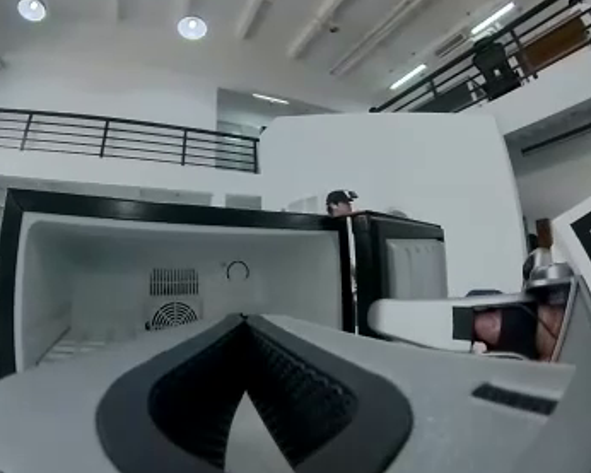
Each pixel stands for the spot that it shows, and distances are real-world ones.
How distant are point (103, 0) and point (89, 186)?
343.8cm

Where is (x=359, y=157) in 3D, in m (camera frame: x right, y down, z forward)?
(0.704, -0.824, 2.685)

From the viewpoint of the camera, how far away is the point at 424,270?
1.598ft

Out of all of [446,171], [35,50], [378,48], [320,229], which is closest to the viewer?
[320,229]

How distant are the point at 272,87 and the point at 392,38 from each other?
306.5cm

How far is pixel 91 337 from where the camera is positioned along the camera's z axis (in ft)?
1.033

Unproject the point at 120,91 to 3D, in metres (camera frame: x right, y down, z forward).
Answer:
(-3.017, -2.494, 3.375)

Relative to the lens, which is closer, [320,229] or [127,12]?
[320,229]

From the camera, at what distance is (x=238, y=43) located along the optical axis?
4583mm

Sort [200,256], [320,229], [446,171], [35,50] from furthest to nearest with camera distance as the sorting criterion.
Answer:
[35,50] → [446,171] → [200,256] → [320,229]

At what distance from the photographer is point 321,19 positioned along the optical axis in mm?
4061

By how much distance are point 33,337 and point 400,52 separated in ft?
24.201

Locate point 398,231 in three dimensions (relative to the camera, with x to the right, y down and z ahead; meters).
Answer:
(0.160, -0.005, 0.397)

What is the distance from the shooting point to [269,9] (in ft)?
12.562

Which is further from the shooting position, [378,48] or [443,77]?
[378,48]

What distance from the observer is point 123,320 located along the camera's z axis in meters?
0.364

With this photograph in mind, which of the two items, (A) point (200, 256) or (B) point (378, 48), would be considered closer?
(A) point (200, 256)

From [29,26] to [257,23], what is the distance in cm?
465.3

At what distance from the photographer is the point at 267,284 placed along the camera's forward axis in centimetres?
50.5

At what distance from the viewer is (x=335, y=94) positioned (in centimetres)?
589.2

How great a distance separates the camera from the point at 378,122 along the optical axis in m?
2.493

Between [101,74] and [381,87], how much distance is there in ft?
21.992

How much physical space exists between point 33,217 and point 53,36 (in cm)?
591.5
